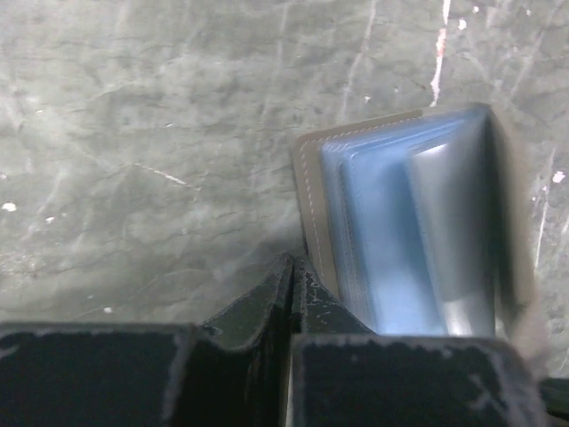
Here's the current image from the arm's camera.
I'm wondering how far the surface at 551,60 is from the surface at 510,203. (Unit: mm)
68 millimeters
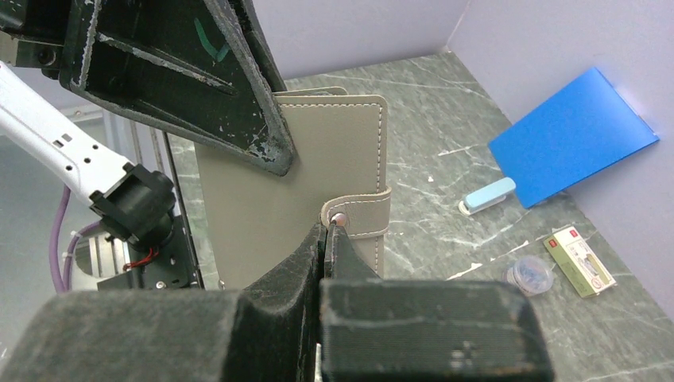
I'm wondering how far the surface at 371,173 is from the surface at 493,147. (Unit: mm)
652 millimeters
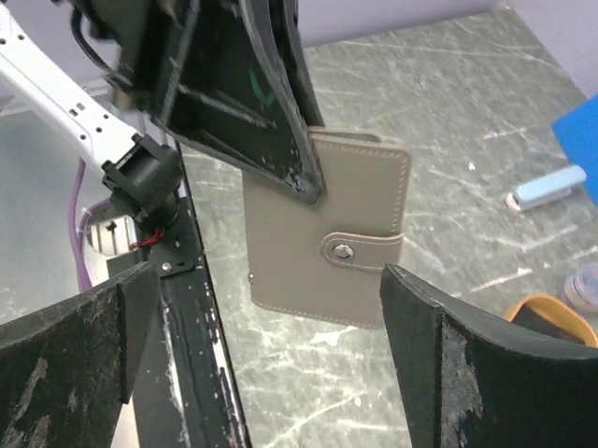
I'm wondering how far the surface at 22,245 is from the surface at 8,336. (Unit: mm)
573 millimeters
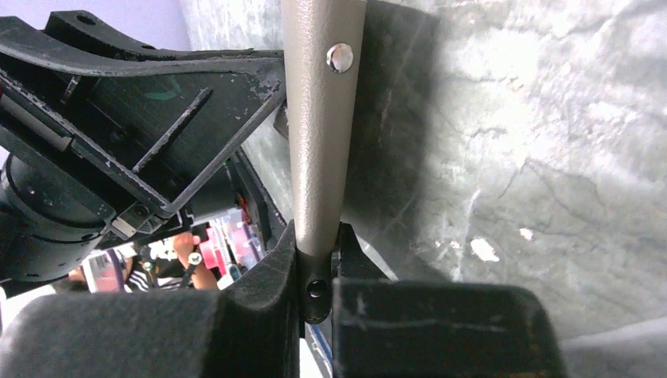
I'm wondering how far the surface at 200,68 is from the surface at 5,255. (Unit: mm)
160 millimeters
